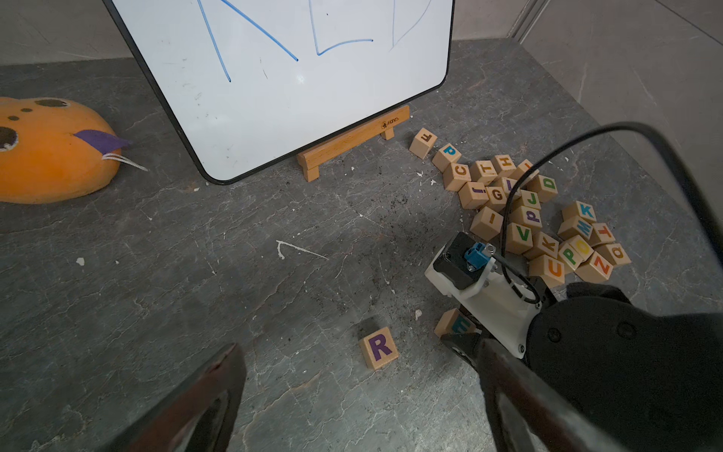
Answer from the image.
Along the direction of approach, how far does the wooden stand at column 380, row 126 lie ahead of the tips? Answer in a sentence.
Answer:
Measured along the approach axis, the fingertips are short of the wooden stand at column 380, row 126 by 0.326 meters.
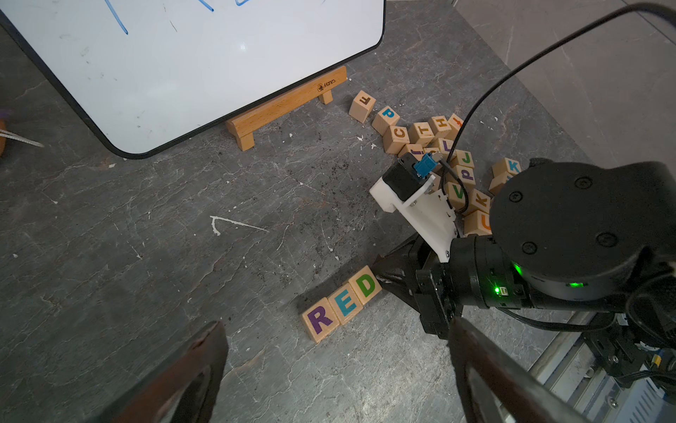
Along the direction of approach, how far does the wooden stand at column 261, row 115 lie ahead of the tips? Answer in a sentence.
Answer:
Measured along the approach axis, the fingertips are short of the wooden stand at column 261, row 115 by 0.242 meters.
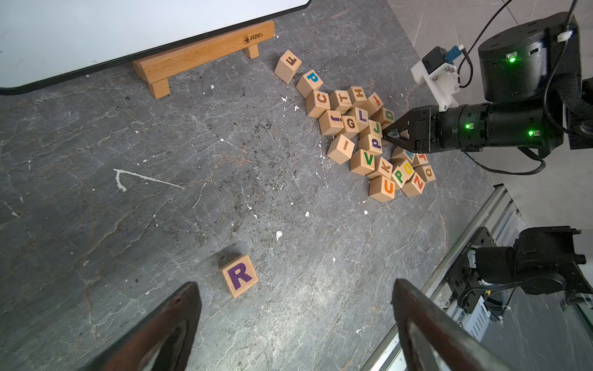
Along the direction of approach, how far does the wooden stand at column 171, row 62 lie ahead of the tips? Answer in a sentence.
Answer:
Measured along the approach axis, the fingertips are short of the wooden stand at column 171, row 62 by 0.190 meters.
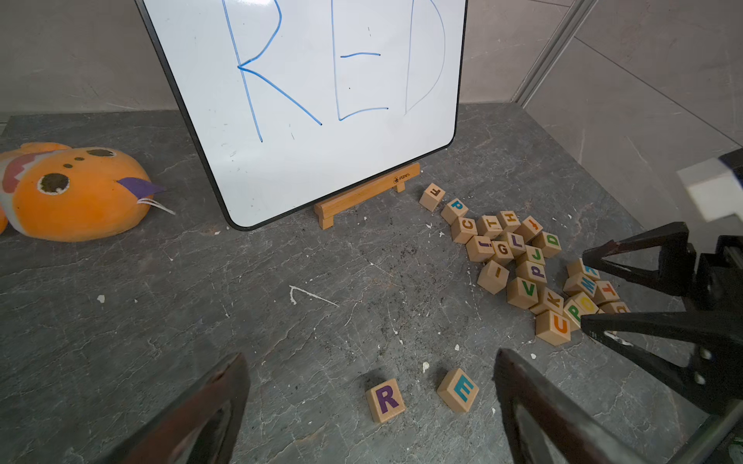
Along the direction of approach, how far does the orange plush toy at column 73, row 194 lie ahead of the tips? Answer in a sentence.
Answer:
Measured along the approach axis, the fingertips are short of the orange plush toy at column 73, row 194 by 0.183 meters.
